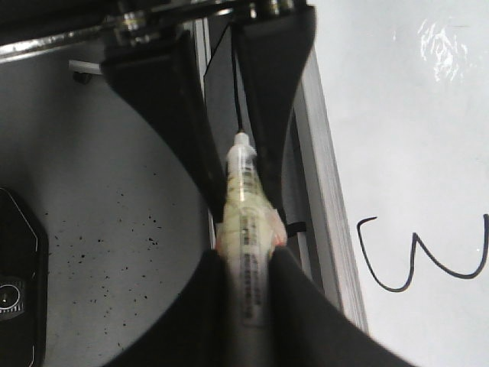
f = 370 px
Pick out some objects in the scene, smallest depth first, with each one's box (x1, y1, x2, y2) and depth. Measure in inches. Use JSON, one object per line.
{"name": "whiteboard", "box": [310, 0, 489, 367], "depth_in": 13.1}
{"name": "black plastic device", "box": [0, 188, 47, 367], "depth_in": 34.6}

